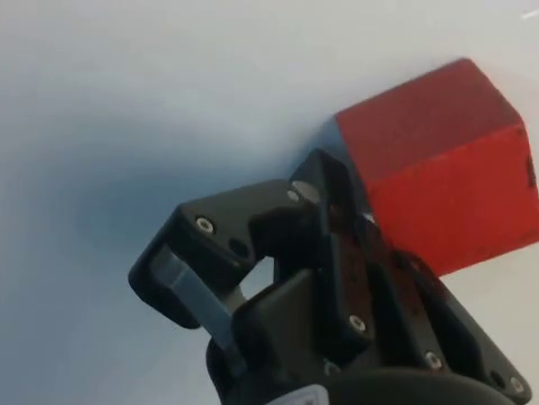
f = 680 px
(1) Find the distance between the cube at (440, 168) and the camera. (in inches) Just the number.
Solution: 7.9
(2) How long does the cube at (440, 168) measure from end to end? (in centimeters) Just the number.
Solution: 6.7
